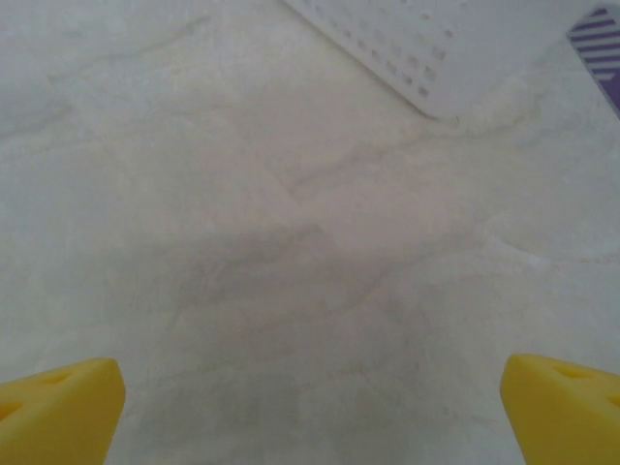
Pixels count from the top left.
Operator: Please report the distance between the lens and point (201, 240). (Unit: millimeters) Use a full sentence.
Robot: Seen from the camera, point (201, 240) lies at a depth of 168 mm.
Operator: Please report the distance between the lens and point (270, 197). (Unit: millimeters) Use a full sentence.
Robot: Seen from the camera, point (270, 197) lies at a depth of 181 mm.
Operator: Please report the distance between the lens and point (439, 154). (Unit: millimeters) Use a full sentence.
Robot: Seen from the camera, point (439, 154) lies at a depth of 203 mm.
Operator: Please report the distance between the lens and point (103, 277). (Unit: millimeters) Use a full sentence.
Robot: Seen from the camera, point (103, 277) lies at a depth of 156 mm.
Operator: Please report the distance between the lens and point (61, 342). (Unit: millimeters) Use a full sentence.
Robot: Seen from the camera, point (61, 342) lies at a depth of 144 mm.
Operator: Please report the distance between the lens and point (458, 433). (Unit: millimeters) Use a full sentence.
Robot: Seen from the camera, point (458, 433) lies at a depth of 148 mm.
